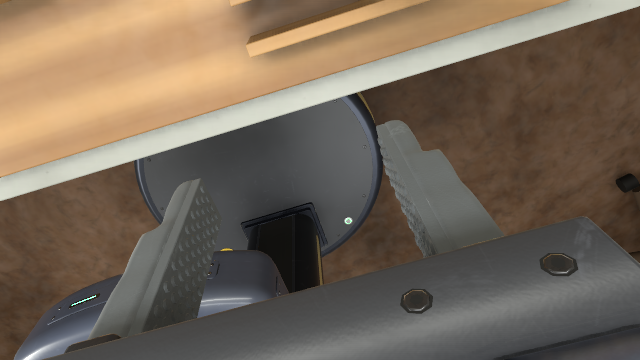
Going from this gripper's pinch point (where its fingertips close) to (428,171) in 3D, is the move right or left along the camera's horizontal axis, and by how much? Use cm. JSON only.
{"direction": "right", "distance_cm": 3.9}

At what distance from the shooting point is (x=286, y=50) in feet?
0.87

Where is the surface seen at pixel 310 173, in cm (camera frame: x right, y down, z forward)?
(-2.2, -1.5, 95.7)

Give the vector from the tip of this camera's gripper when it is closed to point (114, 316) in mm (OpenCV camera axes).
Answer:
(-39, 35, -59)

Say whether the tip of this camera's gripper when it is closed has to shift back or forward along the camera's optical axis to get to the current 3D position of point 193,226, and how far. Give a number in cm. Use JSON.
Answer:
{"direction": "back", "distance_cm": 2.3}

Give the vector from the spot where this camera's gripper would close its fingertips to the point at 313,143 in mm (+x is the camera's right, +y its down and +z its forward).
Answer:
(-5, -80, 765)

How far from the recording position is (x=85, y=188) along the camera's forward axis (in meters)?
1.23

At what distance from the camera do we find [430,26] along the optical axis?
0.26 m

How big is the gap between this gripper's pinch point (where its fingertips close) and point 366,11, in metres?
0.12

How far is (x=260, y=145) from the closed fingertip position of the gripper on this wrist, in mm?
774

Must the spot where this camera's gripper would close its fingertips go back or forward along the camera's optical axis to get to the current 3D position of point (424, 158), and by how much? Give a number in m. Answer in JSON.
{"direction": "back", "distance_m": 0.039}

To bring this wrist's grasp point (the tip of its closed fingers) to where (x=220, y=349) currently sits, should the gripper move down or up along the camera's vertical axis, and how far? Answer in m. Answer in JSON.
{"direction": "down", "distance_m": 0.028}

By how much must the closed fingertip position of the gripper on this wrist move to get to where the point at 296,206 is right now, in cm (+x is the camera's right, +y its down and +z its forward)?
(-4.8, 6.7, 84.1)

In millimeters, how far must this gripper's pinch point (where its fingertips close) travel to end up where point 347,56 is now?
142

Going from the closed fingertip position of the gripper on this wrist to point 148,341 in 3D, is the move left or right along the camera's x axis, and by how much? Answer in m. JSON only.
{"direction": "left", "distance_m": 0.020}

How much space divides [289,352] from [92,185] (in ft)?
4.43

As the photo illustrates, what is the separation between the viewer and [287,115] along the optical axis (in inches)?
34.89

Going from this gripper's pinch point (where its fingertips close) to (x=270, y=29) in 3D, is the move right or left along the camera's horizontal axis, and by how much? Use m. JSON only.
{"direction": "left", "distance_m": 0.022}

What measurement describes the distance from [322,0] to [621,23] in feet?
3.90

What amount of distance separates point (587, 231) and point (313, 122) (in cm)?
84.8
